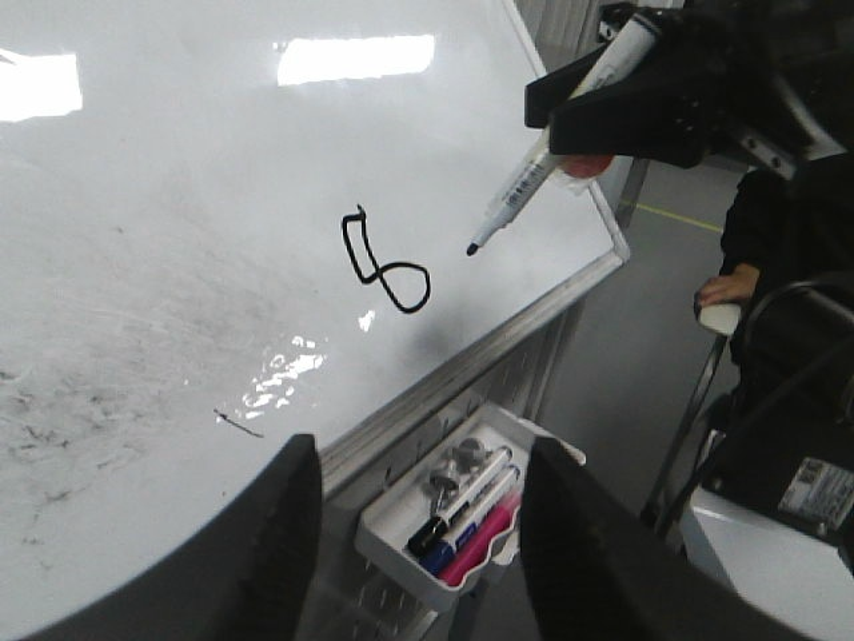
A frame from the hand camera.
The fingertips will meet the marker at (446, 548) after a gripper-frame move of 1.7 cm to the right, 26.0 cm down and 27.7 cm forward.
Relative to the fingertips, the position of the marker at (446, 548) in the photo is lower.
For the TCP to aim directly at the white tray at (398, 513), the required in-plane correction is 1.8 cm to the left and 25.6 cm down.
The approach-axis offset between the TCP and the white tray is 30.9 cm.
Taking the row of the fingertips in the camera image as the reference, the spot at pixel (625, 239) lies above it.
